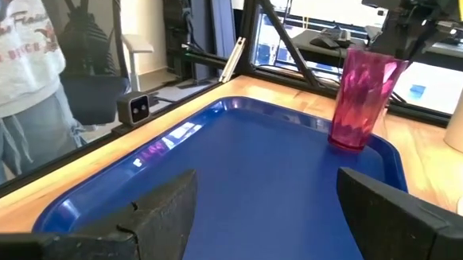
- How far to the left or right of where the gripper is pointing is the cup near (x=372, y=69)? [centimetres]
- right 18 cm
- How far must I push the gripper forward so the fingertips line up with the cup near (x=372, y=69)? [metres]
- approx. 0.30 m
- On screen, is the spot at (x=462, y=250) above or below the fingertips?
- below
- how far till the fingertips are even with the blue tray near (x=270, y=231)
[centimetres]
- approx. 14 cm
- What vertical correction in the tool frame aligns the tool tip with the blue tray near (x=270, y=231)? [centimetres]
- down 15 cm
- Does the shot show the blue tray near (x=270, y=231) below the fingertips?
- yes
